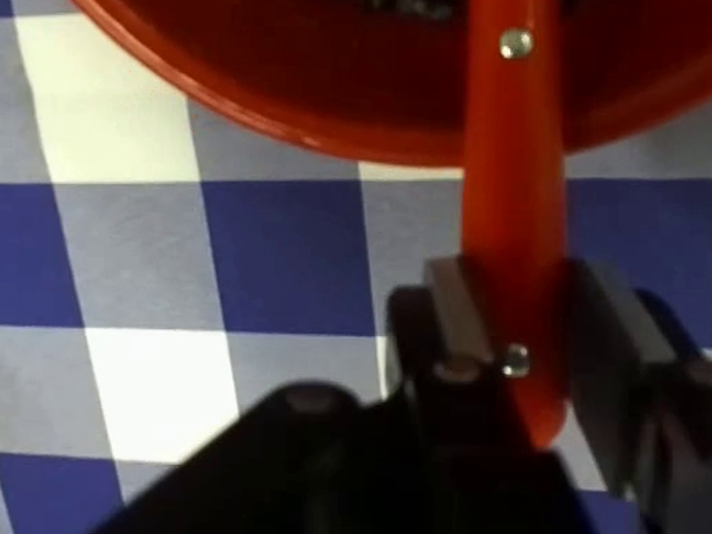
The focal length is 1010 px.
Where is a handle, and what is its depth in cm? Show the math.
Location: (512, 205)
Opposite edges: (464, 183), (562, 183)
Apparent span = 562 - 464 = 98 px
Physical span ≈ 1.5 cm
Distance from the camera = focal length · physical span / apparent span = 1010 · 1.5 / 98 = 15.5 cm
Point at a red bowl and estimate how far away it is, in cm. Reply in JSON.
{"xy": [326, 74], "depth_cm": 19.1}
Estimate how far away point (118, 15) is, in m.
0.182
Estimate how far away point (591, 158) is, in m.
0.226
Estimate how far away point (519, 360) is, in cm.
15.7
